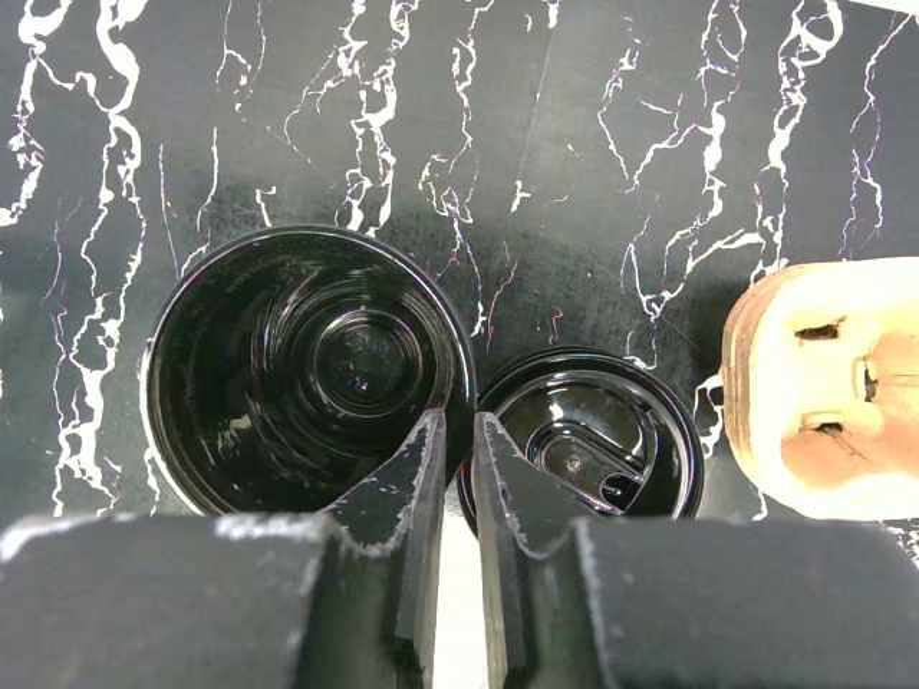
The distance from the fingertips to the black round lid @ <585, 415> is 9 cm.
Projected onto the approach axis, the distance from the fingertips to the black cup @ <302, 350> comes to 6 cm.
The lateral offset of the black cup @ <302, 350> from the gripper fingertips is 6 cm left.
